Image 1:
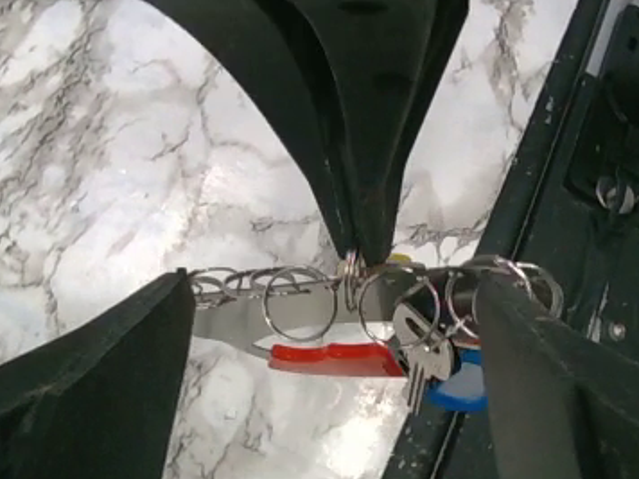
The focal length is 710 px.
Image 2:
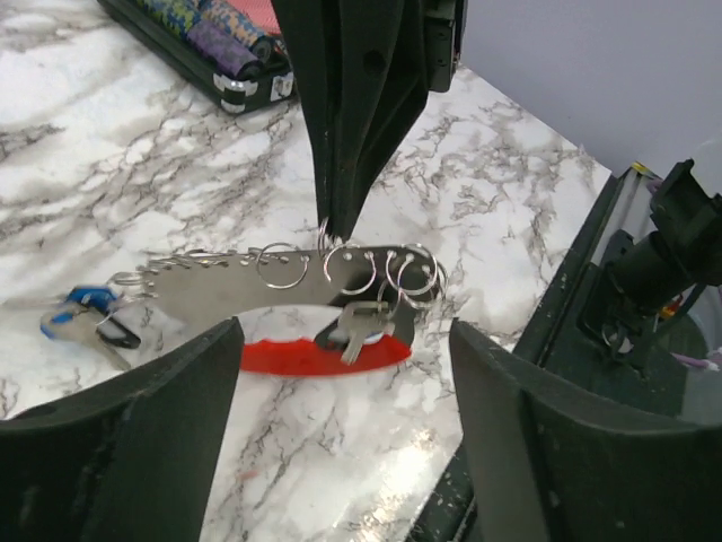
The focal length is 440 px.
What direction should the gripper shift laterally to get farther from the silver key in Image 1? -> Left.
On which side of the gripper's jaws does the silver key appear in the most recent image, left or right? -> Left.
